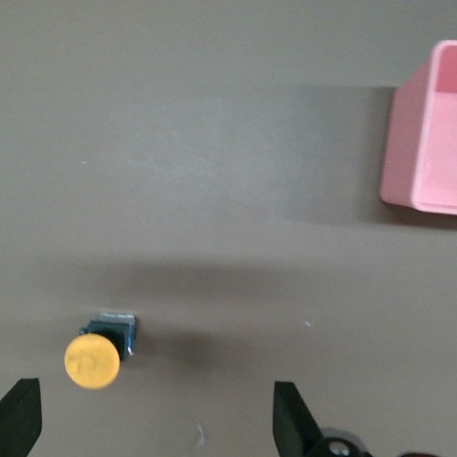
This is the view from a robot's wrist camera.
Q: Is the gripper to the left of the orange cap at [93, 362] in the image? Return a boolean.
A: False
Q: How much left-right adjustment before the fingers are lined up with the pink box at [456, 144]? A rough figure will do. Spell it out.
A: Right twenty-three centimetres
Q: In its own camera frame, must the tool tip rise or drop to point straight at the pink box at [456, 144]?
A: Up
Q: How far does the arm still need to advance before the fingertips are even with the orange cap at [93, 362]? A rough figure will do. Spell it out.
A: Eleven centimetres
Q: How far forward until the jaws are level with the pink box at [456, 144]? A rough figure will do. Spell it out.
A: Seventeen centimetres
